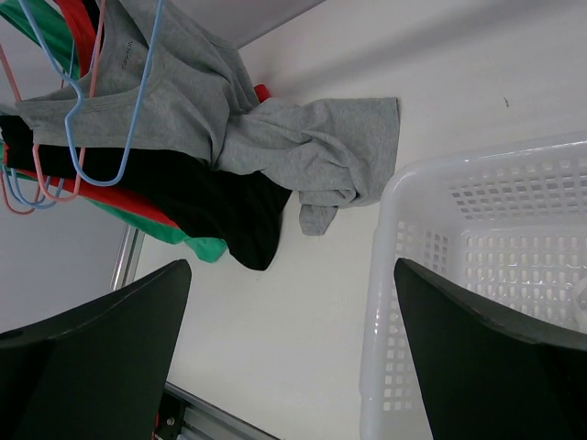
From the viewpoint, pixel 125,231 is farther than pixel 324,241 by approximately 0.366 metres.
From the viewpoint, pixel 534,265 is farther than pixel 492,347 by approximately 0.246 metres.
From the viewpoint, pixel 144,349 is farther than pixel 27,403 by approximately 0.044 metres.
The distance between the lens and pixel 512,211 is 0.322 metres.
A string stretched from pixel 512,211 to pixel 534,265 would measure 0.053 metres.
A string stretched from pixel 324,241 to pixel 27,403 would measure 0.440 metres.
